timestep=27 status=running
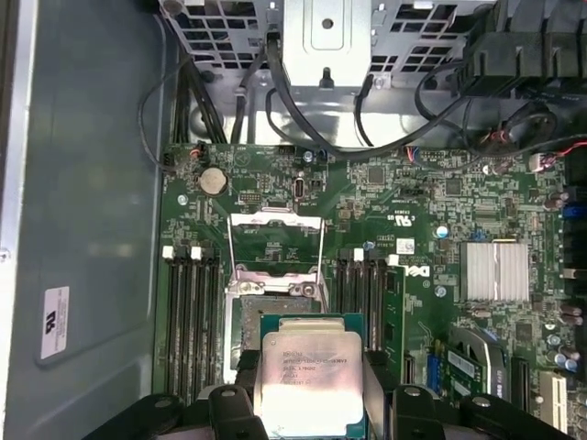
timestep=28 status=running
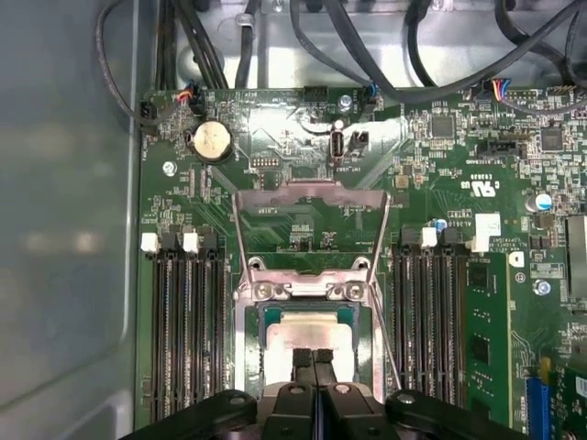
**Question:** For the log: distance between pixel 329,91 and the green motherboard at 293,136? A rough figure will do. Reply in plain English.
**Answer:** Around 32 mm, point to point.

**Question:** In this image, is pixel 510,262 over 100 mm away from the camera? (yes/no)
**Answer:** yes

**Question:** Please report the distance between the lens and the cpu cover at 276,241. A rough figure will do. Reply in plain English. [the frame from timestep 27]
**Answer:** About 273 mm from the camera.

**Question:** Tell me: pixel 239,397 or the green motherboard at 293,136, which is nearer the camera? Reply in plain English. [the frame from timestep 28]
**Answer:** Pixel 239,397 is in front.

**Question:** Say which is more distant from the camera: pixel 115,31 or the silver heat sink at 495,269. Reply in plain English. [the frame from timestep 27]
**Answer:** That's the silver heat sink at 495,269.

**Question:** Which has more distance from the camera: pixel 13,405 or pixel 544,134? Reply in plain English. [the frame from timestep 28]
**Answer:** That would be pixel 544,134.

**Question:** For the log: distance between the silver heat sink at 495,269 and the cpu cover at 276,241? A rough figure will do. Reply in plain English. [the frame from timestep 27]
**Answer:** It's about 159 mm.

